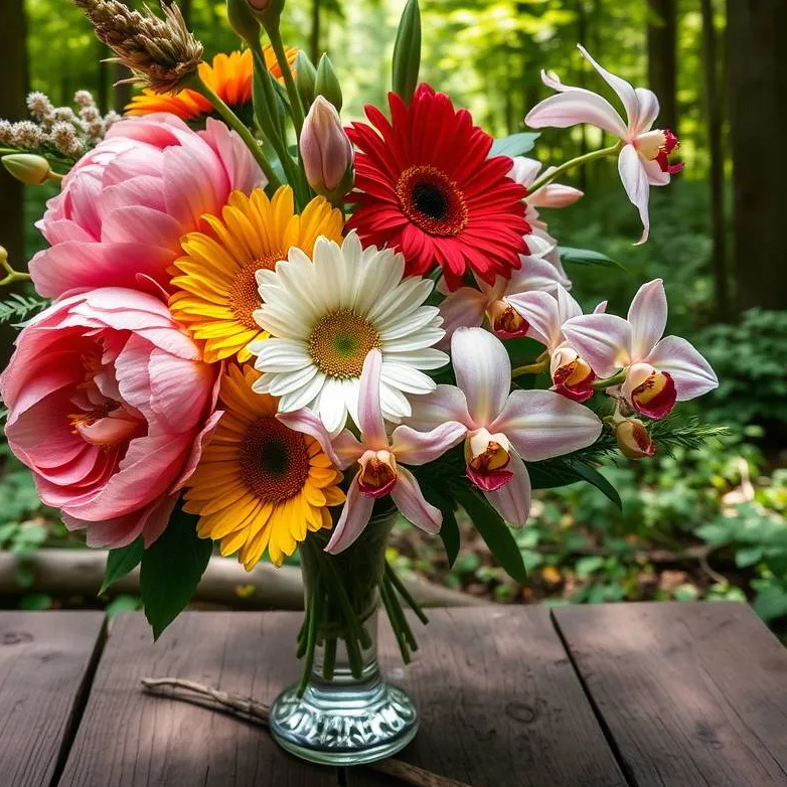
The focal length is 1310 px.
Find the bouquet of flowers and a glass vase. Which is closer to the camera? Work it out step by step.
Bouquet of flowers: at (308, 323), depth ~ 63.0 cm
Glass vase: at (344, 659), depth ~ 75.9 cm
Depths: 63.0 < 75.9
Closer: bouquet of flowers
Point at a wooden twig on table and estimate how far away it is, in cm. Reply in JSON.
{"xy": [430, 781], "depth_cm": 73.0}
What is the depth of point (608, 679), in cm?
85.0
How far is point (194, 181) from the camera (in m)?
0.656
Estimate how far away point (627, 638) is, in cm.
89.9
